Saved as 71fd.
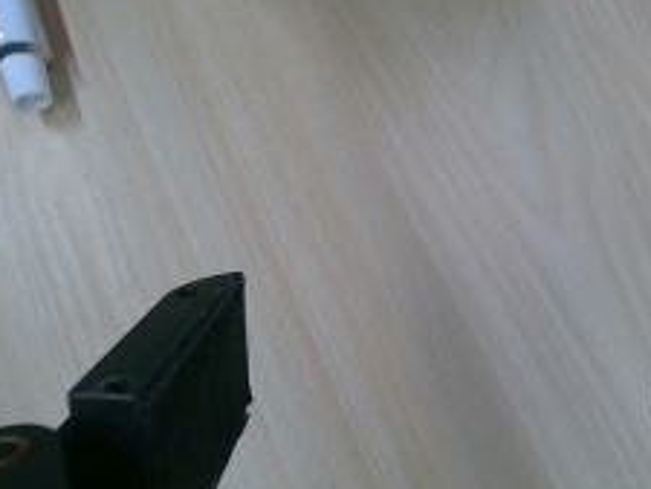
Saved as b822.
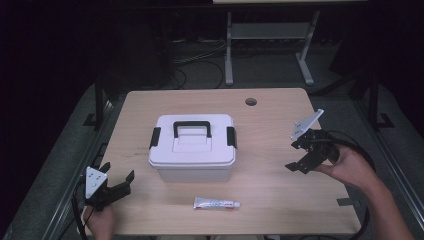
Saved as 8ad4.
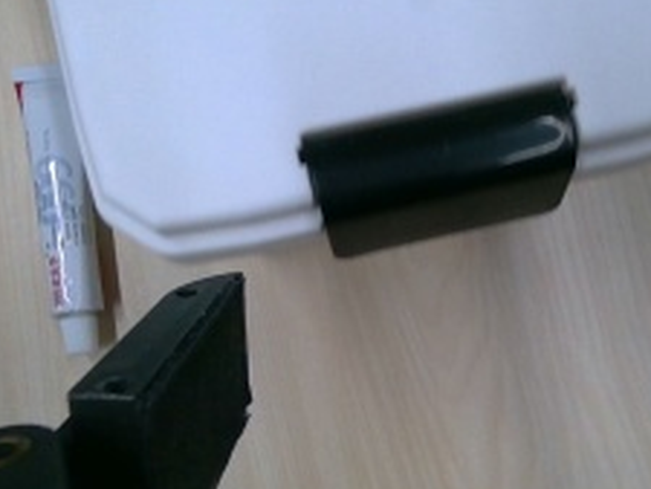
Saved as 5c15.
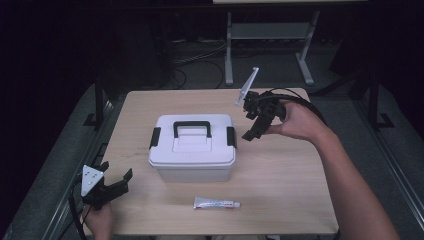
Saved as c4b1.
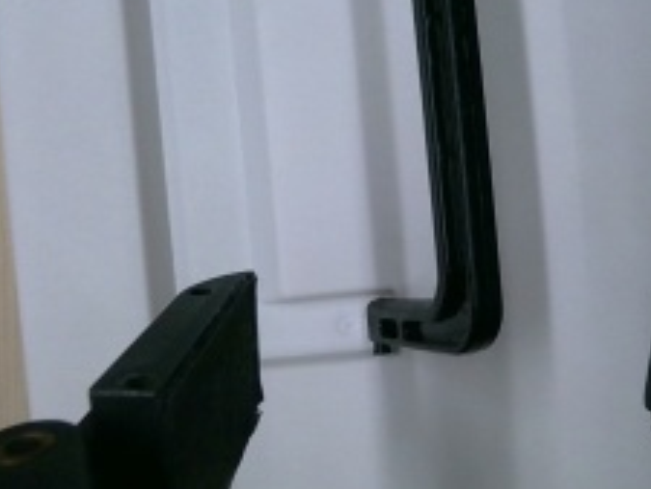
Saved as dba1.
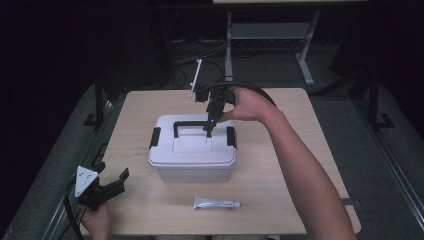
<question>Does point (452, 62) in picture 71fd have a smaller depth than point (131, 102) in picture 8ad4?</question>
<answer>nope</answer>
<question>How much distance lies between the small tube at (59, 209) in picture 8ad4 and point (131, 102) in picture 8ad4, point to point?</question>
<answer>approx. 5.8 inches</answer>
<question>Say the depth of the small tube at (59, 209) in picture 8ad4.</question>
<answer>approx. 11.4 inches</answer>
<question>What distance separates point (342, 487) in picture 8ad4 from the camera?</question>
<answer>approx. 11.4 inches</answer>
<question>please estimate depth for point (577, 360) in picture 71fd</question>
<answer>approx. 9.0 inches</answer>
